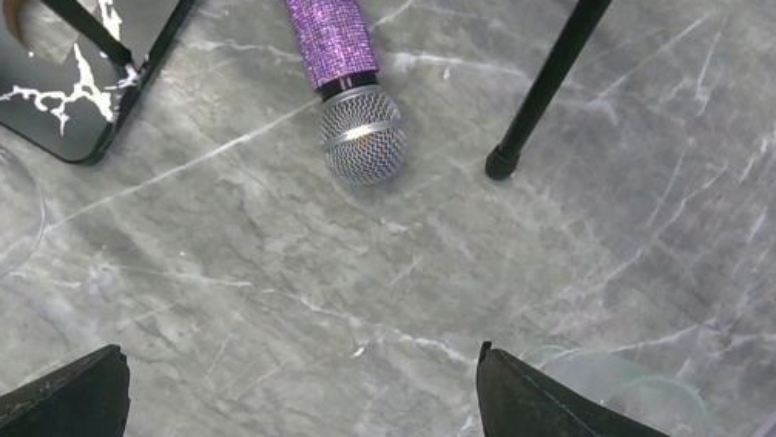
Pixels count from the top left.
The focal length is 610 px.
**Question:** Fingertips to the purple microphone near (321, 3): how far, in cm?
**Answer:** 26.0 cm

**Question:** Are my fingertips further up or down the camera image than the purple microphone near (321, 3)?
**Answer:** down

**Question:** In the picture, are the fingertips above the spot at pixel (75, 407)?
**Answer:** yes

